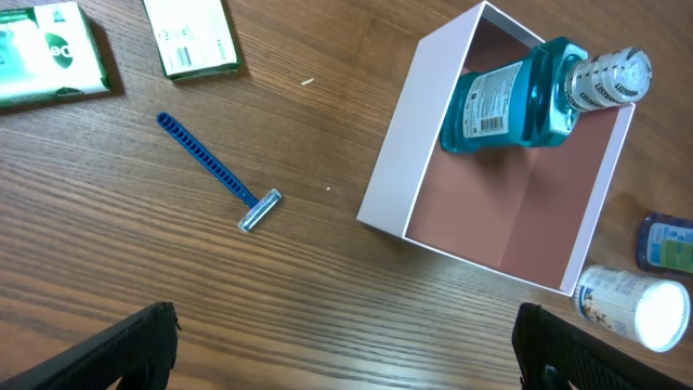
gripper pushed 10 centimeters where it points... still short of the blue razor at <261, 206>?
yes

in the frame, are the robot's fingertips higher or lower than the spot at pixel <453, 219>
lower

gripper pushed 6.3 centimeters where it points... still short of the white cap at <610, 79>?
yes

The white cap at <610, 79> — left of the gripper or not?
no

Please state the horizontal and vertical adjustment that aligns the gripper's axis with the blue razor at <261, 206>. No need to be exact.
left by 7 centimeters, down by 7 centimeters

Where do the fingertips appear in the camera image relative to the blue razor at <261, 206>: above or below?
below

